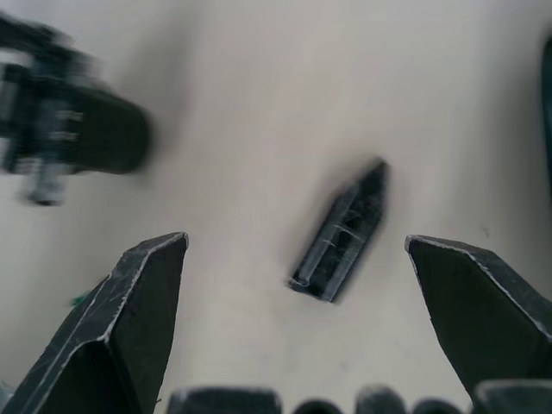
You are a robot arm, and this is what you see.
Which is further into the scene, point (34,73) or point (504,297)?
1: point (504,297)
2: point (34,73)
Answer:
2: point (34,73)
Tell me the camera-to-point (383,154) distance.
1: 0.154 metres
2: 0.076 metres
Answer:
1: 0.154 metres
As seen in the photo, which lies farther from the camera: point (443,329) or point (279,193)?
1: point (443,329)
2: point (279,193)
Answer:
2: point (279,193)
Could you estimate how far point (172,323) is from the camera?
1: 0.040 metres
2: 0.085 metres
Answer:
2: 0.085 metres
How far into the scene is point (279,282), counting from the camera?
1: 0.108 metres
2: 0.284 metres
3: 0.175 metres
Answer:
3: 0.175 metres
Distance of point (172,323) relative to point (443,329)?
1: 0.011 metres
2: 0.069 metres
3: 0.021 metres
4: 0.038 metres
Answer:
2: 0.069 metres
